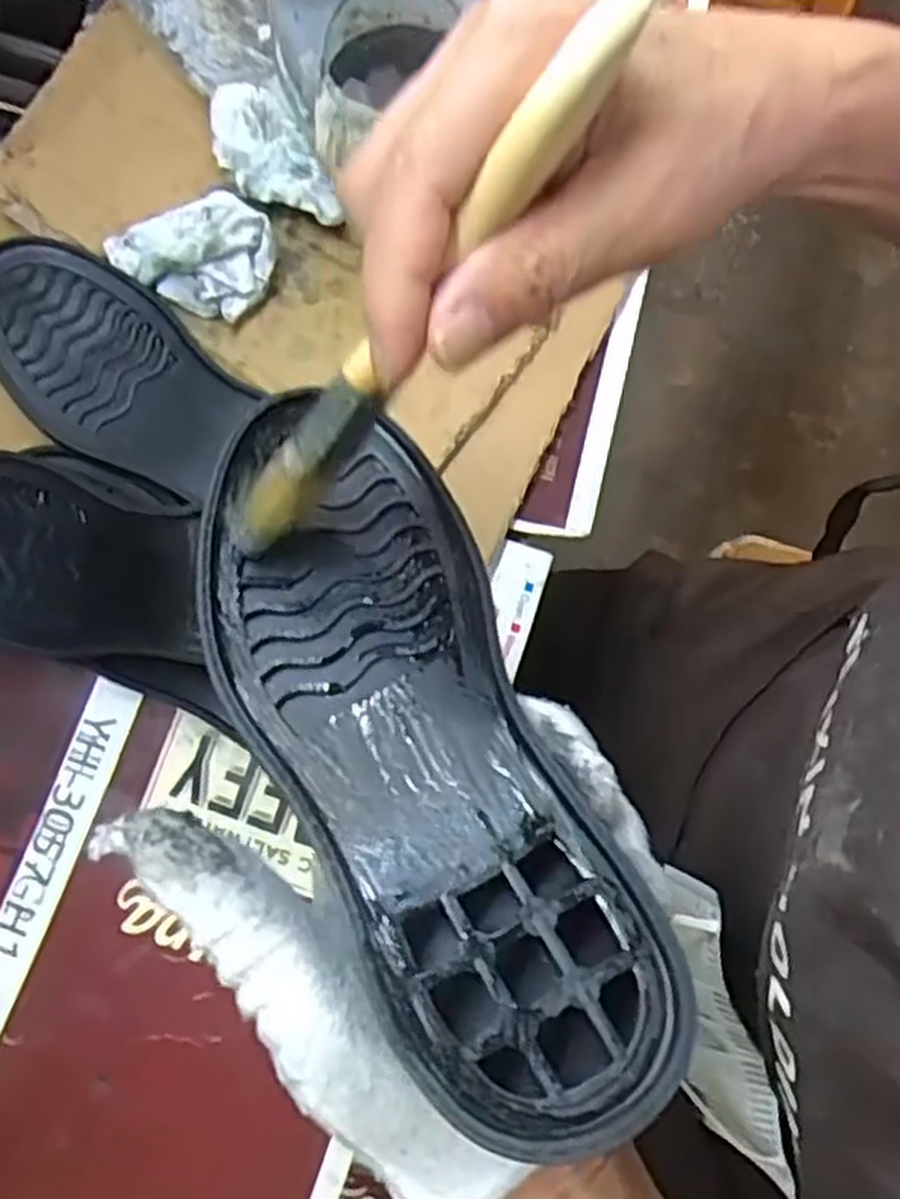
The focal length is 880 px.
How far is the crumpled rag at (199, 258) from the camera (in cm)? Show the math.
Edge pixels: (133, 225), (259, 304)
True size ≈ 6.6 cm
Apparent size = √((259 − 133)² + (304 − 225)²) = 149 px
Distance from the camera = focal length × true size ÷ apparent size = 880 × 6.6 ÷ 149 = 39.0 cm
